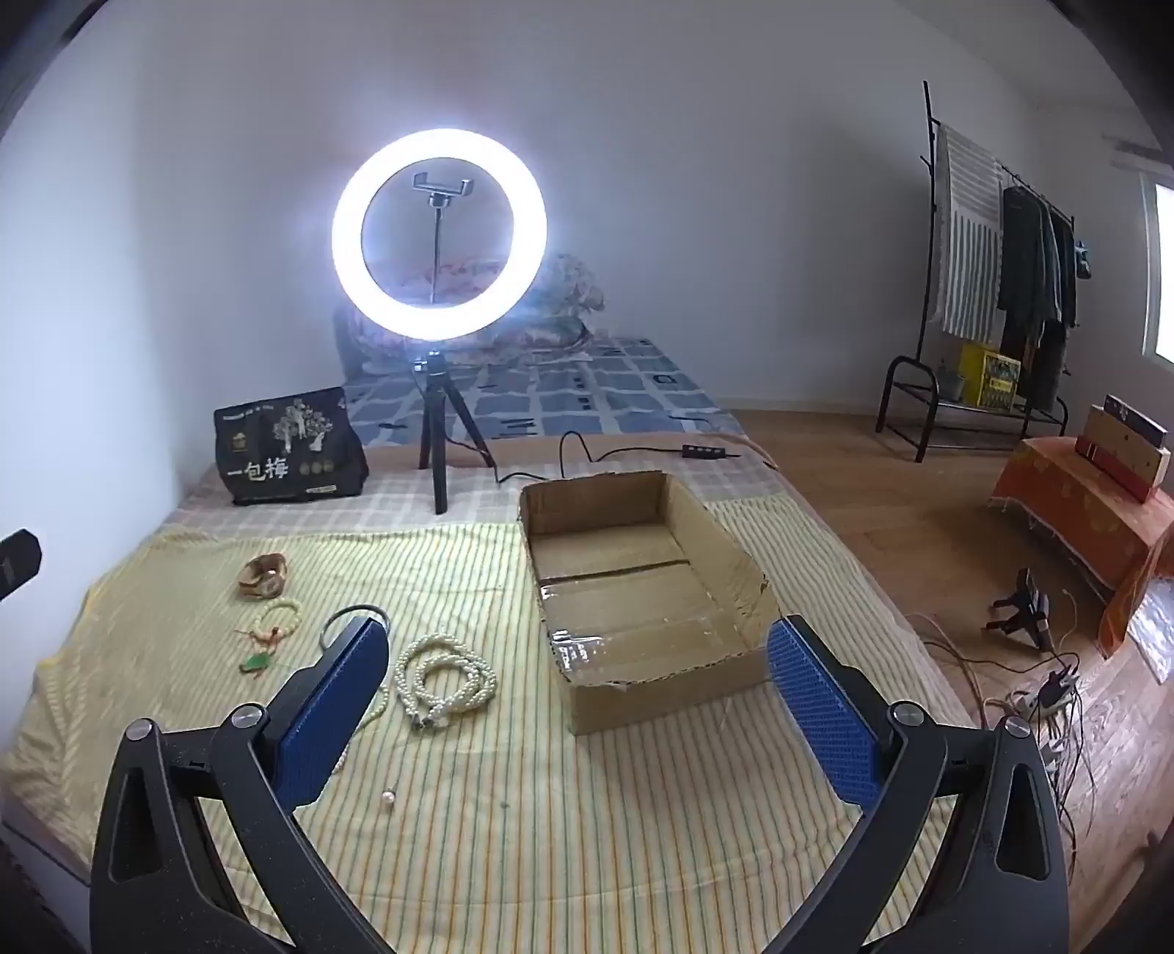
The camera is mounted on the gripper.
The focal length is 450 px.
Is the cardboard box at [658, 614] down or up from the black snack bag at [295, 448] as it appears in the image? down
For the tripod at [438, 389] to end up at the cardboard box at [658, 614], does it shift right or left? right
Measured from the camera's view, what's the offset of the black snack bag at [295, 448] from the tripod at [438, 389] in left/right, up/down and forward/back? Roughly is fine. 22 centimetres left, 7 centimetres down, 0 centimetres back
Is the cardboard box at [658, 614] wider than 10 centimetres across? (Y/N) Y
